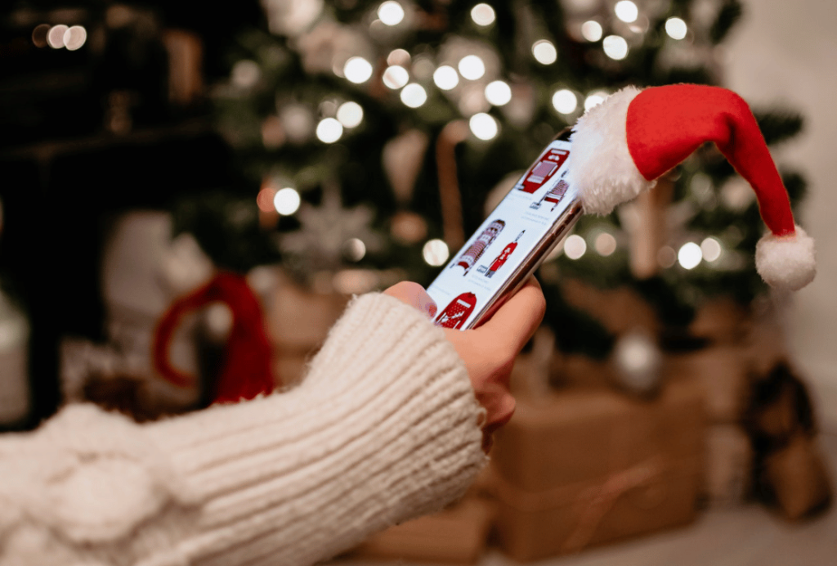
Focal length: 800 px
The distance from the camera to the spot at (261, 440) comes out to 14 inches.
From where the picture was taken, the smartphone located at (509, 242) is about 18 inches away.
The camera sees the santa hat located at (672, 138) at a depth of 15 inches.
The camera sees the spot at (425, 392) at a depth of 15 inches.
